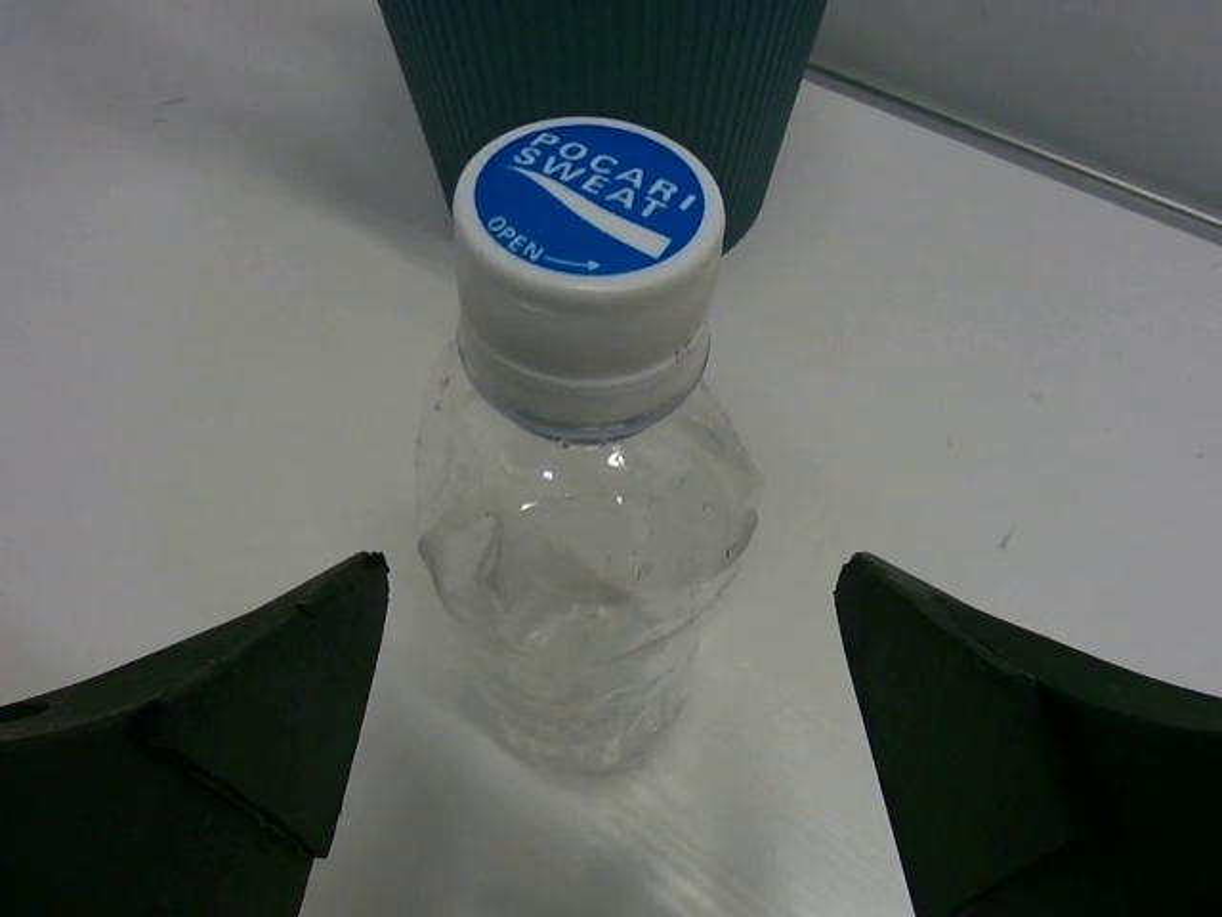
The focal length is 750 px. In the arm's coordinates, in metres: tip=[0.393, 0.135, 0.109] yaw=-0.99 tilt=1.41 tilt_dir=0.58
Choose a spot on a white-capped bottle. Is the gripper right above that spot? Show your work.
White-capped bottle: at (587, 482)
Where the gripper would land: (610, 577)
Offset right in the image: about -0.002 m
Offset up in the image: about -0.009 m (measured parallel to the ground, though from here the point appears above the landing spot)
Image right, in the arm's axes = (cos(yaw), sin(yaw)) = (cos(-0.99), sin(-0.99)) = (0.549, -0.836)
Image up, in the arm's axes = (-sin(yaw), cos(yaw)) = (0.836, 0.549)
Move = offset right * image right + offset up * image up = -0.002 * (0.549, -0.836) + (-0.009) * (0.836, 0.549) = (-0.009, -0.003) m
Goal = tip + move = (0.393, 0.135) + (-0.009, -0.003) = (0.384, 0.132) m
Distance to move = sqrt((-0.009)^2 + (-0.003)^2) = 0.009 m
Lined up (within 0.02 m)? 0.009 < 0.02, so yes
